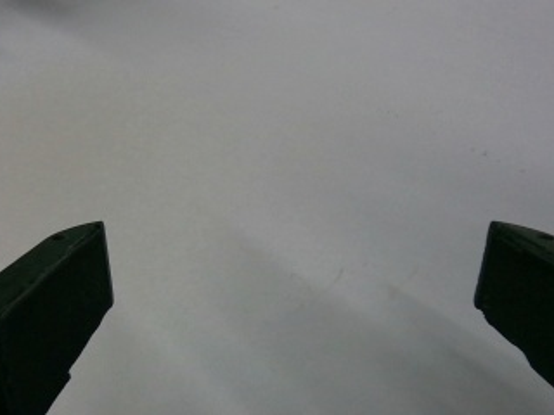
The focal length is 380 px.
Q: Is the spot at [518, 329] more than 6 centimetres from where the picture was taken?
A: Yes.
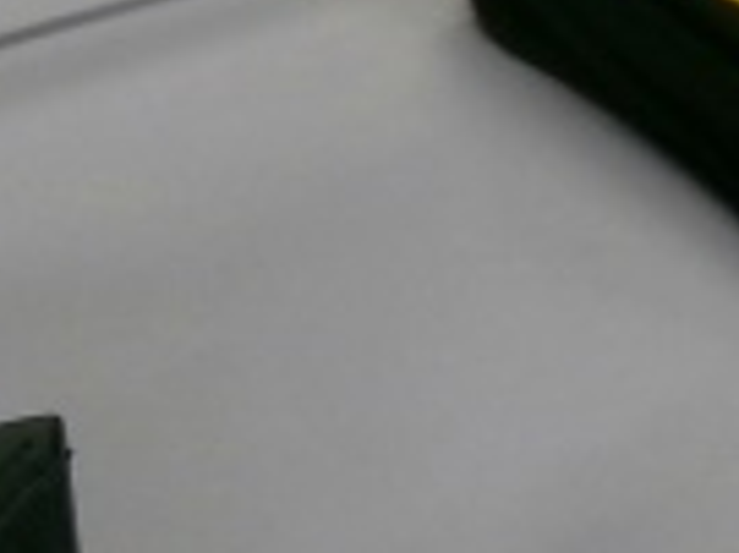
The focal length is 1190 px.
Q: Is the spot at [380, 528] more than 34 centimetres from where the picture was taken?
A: No.
